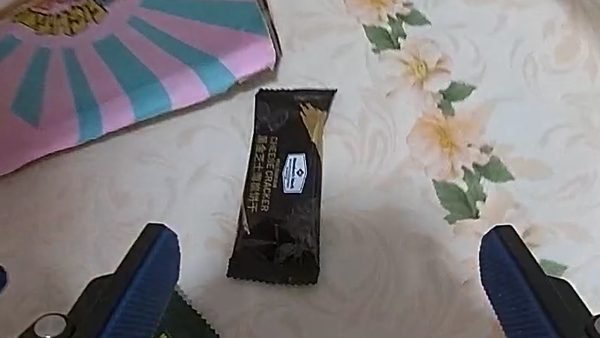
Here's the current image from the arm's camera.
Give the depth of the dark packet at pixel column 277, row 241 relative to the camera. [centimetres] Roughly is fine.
19 cm

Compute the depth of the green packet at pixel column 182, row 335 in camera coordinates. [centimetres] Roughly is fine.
17 cm

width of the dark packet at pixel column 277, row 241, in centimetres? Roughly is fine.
3 cm

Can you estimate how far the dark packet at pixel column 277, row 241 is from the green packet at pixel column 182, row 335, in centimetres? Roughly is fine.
6 cm

